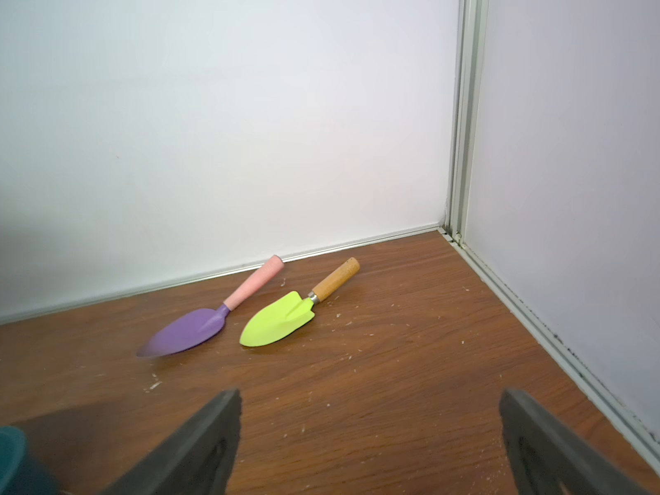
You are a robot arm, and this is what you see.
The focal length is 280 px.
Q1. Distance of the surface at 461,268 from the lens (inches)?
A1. 16.8 in

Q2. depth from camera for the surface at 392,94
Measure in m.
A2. 0.452 m

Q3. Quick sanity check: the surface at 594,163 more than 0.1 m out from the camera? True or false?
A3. true

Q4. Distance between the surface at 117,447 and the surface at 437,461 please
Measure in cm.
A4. 31.1 cm

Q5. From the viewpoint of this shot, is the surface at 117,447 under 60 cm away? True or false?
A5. true

